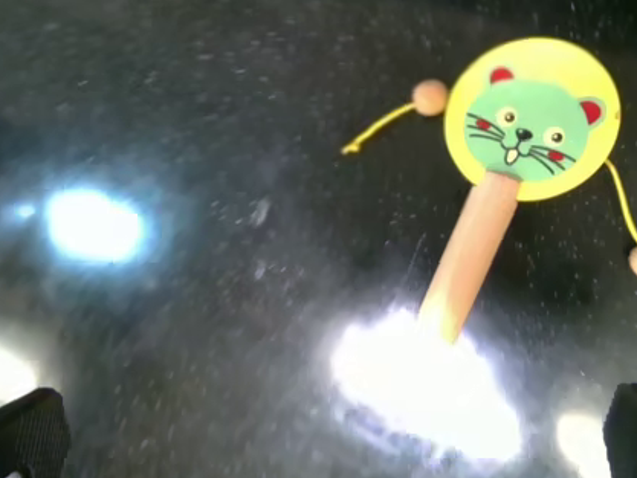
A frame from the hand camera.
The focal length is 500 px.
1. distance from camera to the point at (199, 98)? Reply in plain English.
Estimated at 0.205 meters.
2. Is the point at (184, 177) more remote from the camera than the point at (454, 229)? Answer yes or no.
yes
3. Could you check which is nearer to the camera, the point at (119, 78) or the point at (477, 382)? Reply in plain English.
The point at (477, 382) is closer.
